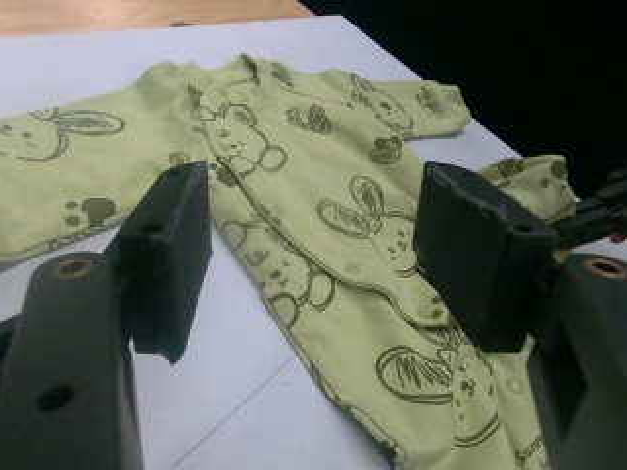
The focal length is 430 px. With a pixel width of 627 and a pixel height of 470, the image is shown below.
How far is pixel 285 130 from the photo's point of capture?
364 mm

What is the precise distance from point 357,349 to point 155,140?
192 mm

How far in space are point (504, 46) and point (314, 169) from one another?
550 mm

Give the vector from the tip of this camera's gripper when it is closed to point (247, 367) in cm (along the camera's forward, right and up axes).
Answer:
(10.5, -3.1, -7.1)

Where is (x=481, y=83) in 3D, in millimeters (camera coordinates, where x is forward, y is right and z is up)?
(753, 288, 263)

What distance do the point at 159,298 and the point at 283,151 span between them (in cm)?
27.6

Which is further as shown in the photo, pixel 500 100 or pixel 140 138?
pixel 500 100

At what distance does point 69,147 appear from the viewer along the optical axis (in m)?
0.251

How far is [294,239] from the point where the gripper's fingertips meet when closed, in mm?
172

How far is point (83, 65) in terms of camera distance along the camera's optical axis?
0.305 metres

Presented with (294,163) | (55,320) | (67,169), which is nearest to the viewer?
(55,320)

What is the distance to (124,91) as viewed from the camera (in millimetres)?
307

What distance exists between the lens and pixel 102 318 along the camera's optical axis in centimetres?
6.1

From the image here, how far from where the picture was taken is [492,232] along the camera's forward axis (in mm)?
88

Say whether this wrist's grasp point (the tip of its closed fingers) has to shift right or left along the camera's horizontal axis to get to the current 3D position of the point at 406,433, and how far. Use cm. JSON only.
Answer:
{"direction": "right", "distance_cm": 4.8}

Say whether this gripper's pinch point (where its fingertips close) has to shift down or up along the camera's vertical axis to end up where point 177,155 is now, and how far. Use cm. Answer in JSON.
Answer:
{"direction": "up", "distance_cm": 5.0}

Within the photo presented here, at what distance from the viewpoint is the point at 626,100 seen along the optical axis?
0.660m

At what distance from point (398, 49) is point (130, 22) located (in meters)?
0.533

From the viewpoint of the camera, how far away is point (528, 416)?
0.855 feet

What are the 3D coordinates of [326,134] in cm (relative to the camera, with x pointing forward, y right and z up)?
(38.0, 1.1, 9.0)

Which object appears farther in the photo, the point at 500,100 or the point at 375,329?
the point at 500,100

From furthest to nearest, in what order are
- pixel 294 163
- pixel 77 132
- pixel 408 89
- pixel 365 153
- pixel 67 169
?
1. pixel 408 89
2. pixel 365 153
3. pixel 294 163
4. pixel 77 132
5. pixel 67 169

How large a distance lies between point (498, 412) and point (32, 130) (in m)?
0.323

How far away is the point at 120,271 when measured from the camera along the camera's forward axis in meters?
0.076

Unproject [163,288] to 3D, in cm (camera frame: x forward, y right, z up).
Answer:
(7.7, -2.8, -1.0)

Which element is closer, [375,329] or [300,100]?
[375,329]

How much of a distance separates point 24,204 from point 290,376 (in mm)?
167
